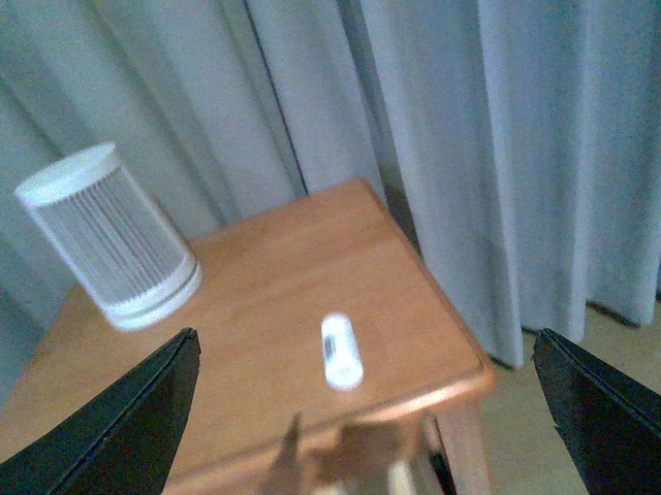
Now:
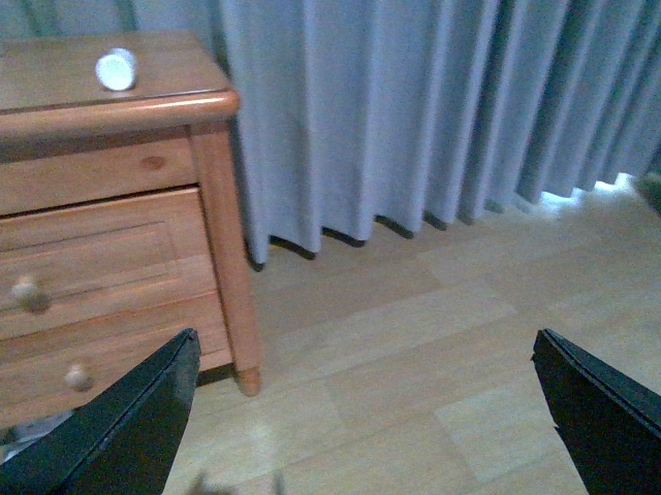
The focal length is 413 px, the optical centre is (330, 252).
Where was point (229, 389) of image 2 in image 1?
out of view
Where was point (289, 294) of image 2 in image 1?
[499, 424]
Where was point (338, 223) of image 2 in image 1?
[540, 324]
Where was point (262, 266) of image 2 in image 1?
hidden
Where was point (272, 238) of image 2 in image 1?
hidden
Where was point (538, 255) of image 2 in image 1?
out of view
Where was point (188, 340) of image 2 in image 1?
on the gripper
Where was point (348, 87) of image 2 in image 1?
[544, 187]
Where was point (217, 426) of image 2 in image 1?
out of view
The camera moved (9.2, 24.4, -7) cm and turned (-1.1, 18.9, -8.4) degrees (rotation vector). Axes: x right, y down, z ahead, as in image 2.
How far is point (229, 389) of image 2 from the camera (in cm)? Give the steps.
Match in image 1: out of view, so can't triangulate
Depth ≈ 71.5 cm
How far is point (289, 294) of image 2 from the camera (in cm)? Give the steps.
Match in image 1: (499, 424)
Lens distortion: small
Without the rotation = (499, 424) rotated by (1.1, -18.9, 8.4) degrees = (330, 416)
Disparity in y = 416 - 294 = 122 px
Pixels from centre = 416 - 252 = 164 px
Depth = (focal length * move down - pixels from centre * move ahead) / disparity = (413 * 24.4 - 164 * (-7)) / 122 = (10077.2 - (-1148)) / 122 = 11225.2 / 122 = 92.0 cm
